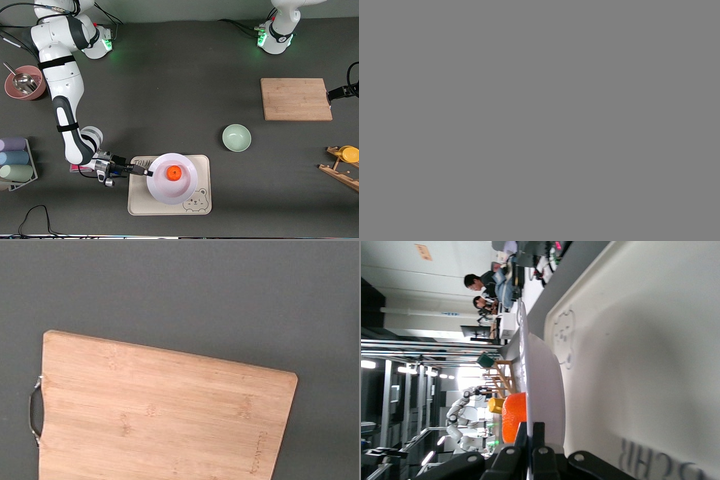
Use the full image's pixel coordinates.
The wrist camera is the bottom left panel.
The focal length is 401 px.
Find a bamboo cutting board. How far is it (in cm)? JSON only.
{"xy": [164, 437], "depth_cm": 55.3}
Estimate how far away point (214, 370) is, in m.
0.519
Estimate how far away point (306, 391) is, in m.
0.534
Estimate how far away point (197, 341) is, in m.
0.518
